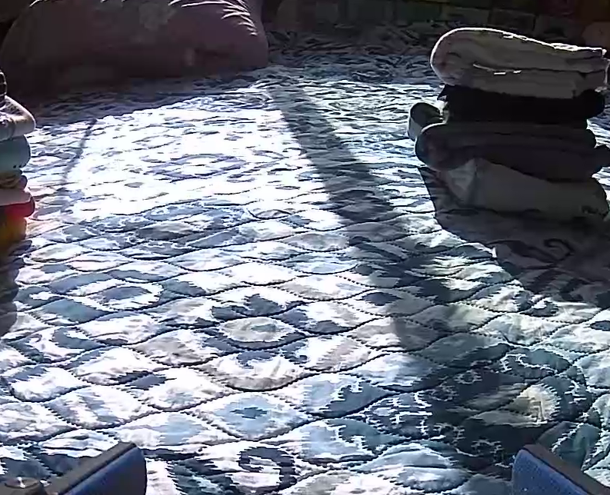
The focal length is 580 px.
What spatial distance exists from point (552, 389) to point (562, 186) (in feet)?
1.098

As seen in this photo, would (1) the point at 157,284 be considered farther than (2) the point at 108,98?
No

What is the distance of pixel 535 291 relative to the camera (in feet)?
1.699

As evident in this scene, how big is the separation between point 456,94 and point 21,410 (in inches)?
23.39

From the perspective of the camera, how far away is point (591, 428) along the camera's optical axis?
36.5cm

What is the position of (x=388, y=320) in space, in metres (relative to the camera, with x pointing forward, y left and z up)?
(0.478, -0.070, -0.061)

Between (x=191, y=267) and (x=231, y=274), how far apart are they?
0.140 ft

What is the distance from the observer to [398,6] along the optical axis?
1.832 metres

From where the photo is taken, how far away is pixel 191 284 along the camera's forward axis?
520 millimetres

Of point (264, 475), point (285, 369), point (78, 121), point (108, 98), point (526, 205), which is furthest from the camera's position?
point (108, 98)

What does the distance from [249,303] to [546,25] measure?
6.017 ft

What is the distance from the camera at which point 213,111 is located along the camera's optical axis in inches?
42.87

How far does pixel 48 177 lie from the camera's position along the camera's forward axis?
2.612 feet

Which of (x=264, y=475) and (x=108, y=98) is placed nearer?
(x=264, y=475)

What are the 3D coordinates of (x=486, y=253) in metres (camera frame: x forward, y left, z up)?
(0.582, -0.190, -0.004)

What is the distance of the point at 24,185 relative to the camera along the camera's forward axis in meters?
0.594

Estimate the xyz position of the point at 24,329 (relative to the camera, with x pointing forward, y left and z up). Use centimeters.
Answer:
(46.0, 24.8, -6.6)

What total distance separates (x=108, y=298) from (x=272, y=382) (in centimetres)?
18.6

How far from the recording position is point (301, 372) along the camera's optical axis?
422 mm

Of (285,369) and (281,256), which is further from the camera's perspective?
(281,256)

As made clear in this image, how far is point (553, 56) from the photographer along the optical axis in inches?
25.72

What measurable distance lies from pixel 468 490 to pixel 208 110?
919 mm

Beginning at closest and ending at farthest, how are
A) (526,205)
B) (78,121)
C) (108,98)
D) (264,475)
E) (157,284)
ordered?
1. (264,475)
2. (157,284)
3. (526,205)
4. (78,121)
5. (108,98)
